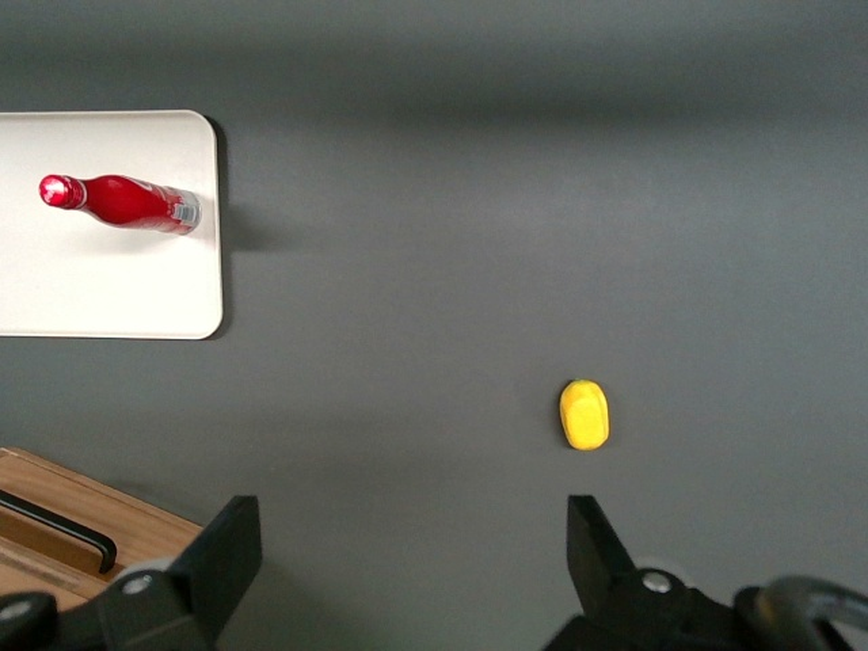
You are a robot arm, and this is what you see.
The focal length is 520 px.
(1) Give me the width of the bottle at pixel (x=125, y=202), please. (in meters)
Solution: 0.048
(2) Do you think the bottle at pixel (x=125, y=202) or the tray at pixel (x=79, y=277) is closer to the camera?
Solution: bottle
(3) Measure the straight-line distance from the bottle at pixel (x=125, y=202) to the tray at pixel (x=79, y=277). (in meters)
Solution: 0.211
